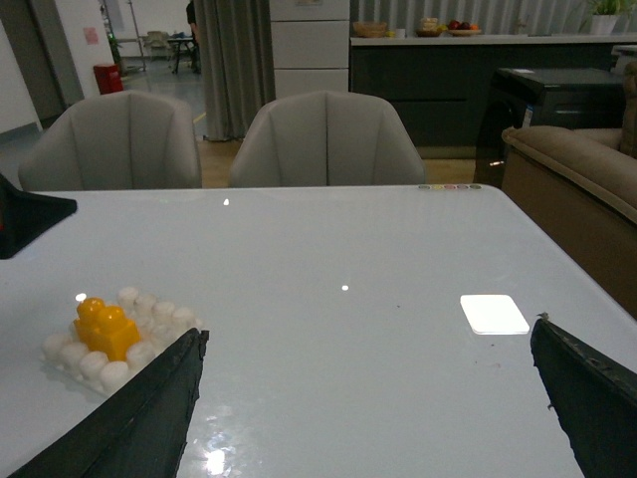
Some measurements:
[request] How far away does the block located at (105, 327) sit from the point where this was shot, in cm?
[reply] ~41.0 cm
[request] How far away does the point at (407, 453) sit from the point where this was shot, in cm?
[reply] ~35.0 cm
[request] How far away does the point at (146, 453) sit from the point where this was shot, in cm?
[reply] ~7.4 cm
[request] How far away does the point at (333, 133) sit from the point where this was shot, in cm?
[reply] ~97.0 cm
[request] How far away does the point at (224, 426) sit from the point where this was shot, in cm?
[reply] ~37.2 cm
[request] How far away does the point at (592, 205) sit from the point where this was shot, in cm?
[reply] ~105.0 cm
